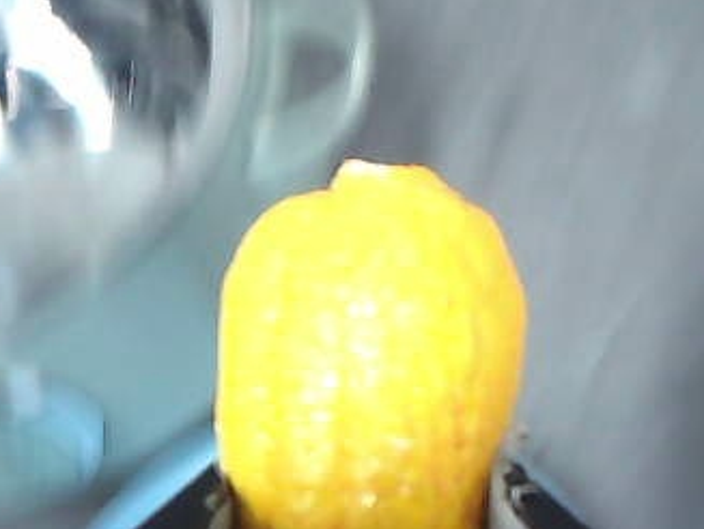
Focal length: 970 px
Operator: How much distance separates the camera from the spot at [498, 512]? [centimetres] Tell me briefly.
Robot: Approximately 11 cm.
Operator: Find which of the spot at [289, 327] and the spot at [177, 336] lies farther from the camera. Answer in a sentence.
Robot: The spot at [177, 336] is the more distant one.
Operator: how much behind the spot at [502, 403] is the spot at [483, 164]
[centimetres] Answer in a sentence.
Robot: I'd say 31 cm.
